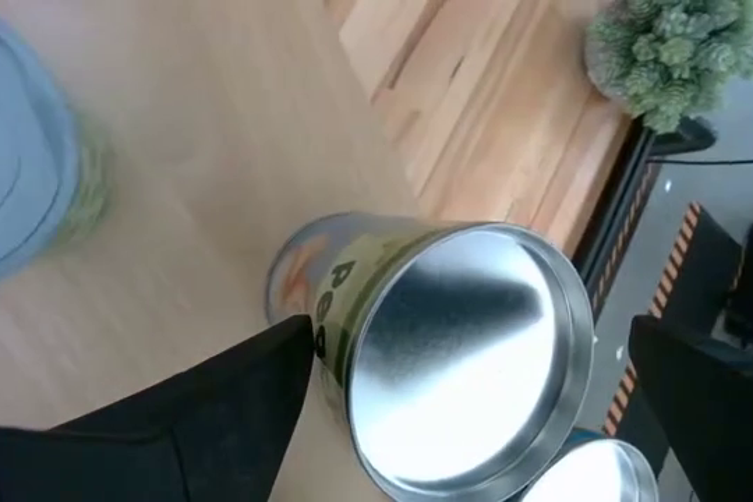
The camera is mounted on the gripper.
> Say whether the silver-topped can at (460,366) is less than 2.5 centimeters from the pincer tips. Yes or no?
Yes
